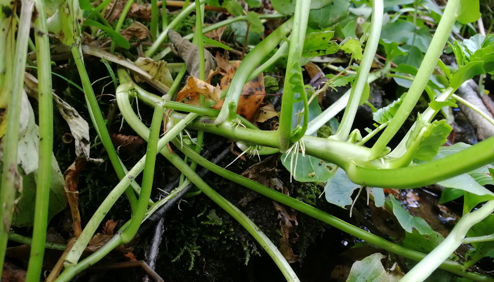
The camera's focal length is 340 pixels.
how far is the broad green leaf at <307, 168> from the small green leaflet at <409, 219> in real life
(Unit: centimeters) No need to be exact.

It's about 8 cm.

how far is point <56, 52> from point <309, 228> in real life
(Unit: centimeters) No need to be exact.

It's about 26 cm.

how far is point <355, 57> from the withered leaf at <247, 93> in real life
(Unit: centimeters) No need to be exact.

It's about 9 cm.

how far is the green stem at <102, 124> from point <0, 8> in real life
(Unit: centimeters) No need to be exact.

It's about 8 cm.

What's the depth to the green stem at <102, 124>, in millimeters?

Close to 227 mm.

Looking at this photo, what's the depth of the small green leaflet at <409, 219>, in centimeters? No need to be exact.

The camera is 25 cm from the small green leaflet at <409, 219>.

